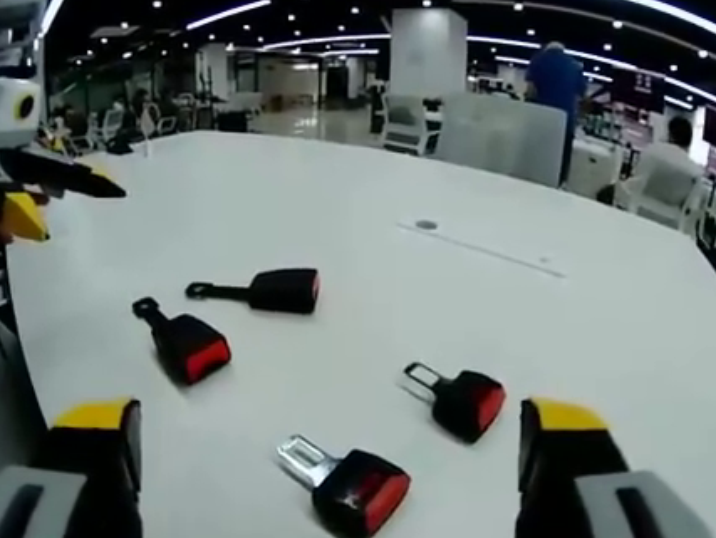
Prompt: If you measured from the camera, would point (371, 61) or point (324, 191) be closer? Use a full sentence.
Response: In the depth comparison of point (371, 61) and point (324, 191), the closer one is point (324, 191).

Prompt: If you measured from the camera, would point (195, 530) or point (487, 37) be closer? Use a full sentence.
Response: In the depth comparison of point (195, 530) and point (487, 37), the closer one is point (195, 530).

Prompt: If you measured from the camera, would point (227, 113) or point (235, 523) be closer? Use a full sentence.
Response: In the depth comparison of point (227, 113) and point (235, 523), the closer one is point (235, 523).

Prompt: depth from camera for point (242, 121)
Use a full sentence.
Response: The camera's distance to point (242, 121) comes out to 5.31 m.

Prompt: Distance between point (242, 121) and point (371, 61) please
Use a full sentence.
Response: Between point (242, 121) and point (371, 61), the distance is 2.52 m.

